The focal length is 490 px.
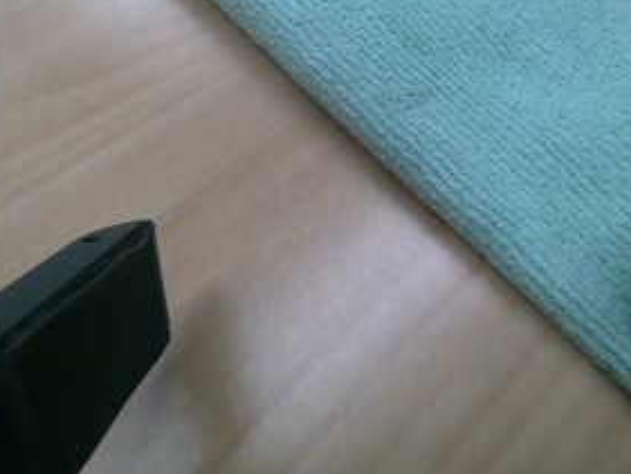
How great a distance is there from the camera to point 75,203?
124 millimetres

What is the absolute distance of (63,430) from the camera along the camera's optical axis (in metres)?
0.066

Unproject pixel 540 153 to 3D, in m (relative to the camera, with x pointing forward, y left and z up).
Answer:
(0.094, -0.046, 0.017)

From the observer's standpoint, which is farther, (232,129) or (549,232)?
(232,129)

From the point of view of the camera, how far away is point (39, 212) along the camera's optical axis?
0.125m

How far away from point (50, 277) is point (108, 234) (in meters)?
0.014

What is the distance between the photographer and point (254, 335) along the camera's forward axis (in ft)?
0.340

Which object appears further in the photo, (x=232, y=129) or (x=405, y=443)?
(x=232, y=129)

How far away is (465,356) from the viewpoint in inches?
3.74

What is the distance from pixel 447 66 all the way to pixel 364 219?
3.8 centimetres

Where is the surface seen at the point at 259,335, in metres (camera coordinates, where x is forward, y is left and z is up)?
(0.104, 0.011, -0.021)

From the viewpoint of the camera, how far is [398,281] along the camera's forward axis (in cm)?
10.3

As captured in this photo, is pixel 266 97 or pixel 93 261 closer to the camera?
pixel 93 261

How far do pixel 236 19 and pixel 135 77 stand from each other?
0.032m

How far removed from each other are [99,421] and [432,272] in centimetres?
6.6

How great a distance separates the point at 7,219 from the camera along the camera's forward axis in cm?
12.5

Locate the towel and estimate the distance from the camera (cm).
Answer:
[591,120], 9.7 cm

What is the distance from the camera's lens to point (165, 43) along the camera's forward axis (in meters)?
0.142
